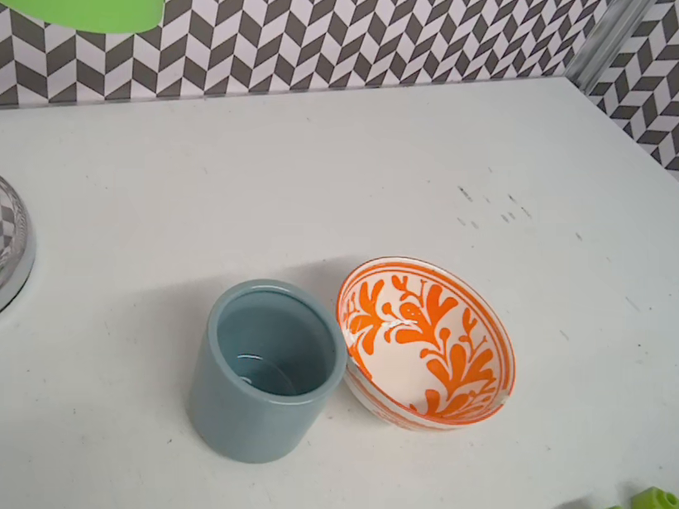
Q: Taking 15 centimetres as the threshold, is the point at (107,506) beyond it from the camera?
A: yes
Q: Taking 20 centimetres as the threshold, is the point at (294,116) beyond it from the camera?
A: yes
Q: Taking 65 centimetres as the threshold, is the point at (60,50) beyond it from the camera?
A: no
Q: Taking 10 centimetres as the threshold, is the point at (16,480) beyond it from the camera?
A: yes
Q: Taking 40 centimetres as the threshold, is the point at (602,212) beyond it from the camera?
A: yes
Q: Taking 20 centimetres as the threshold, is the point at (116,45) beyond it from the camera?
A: yes
